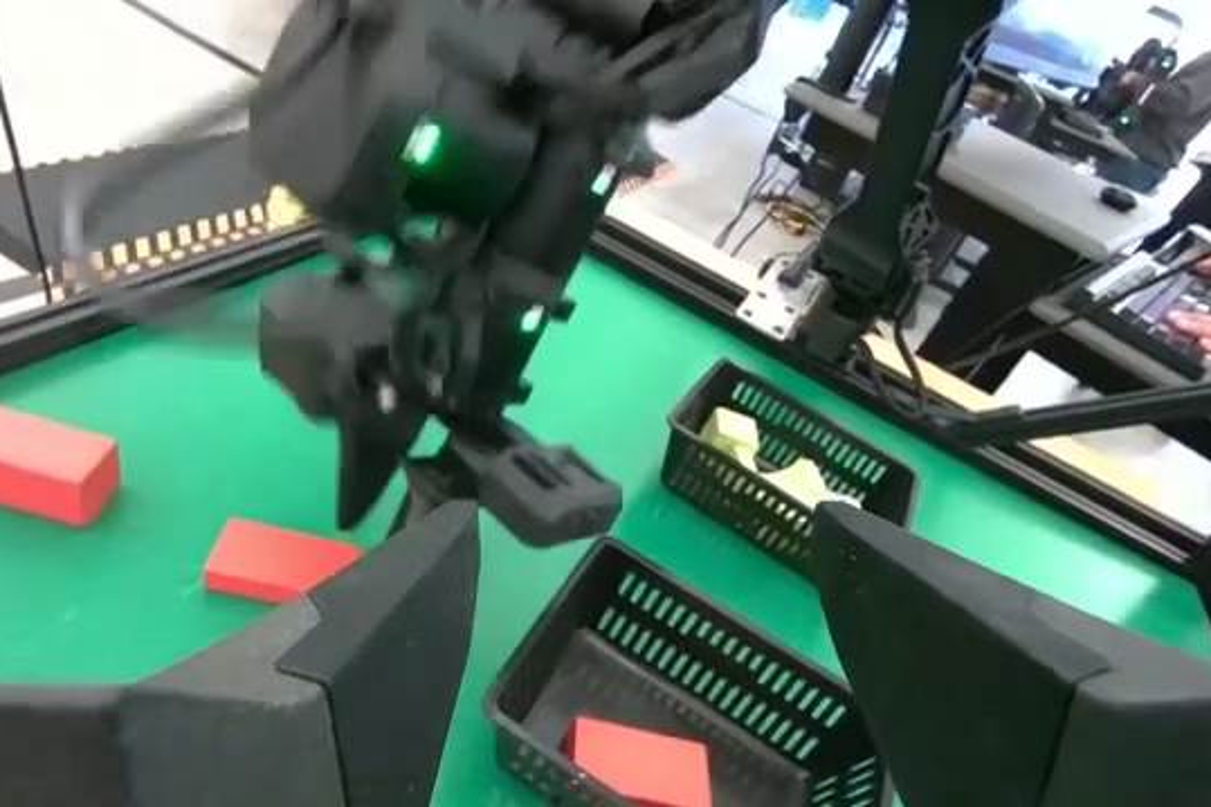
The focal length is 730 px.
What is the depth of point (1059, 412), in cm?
61.8
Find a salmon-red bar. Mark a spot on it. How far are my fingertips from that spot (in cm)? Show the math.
Where the fingertips would meet: at (641, 539), depth ≈ 11.0 cm
Salmon-red bar: at (21, 461), depth ≈ 31.3 cm
Forward = object depth − fingertip depth = 31.3 − 11.0 = 20.3 cm
Right of the fingertips ≈ -25.1 cm
Down from the fingertips ≈ 0.3 cm
Straight-line distance = √(forward² + right² + down²) = √(20.3² + (-25.1)² + 0.3²) = 32.3 cm
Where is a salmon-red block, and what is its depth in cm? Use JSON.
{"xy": [650, 765], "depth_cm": 31.6}
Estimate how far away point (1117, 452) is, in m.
0.784
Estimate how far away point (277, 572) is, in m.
0.332
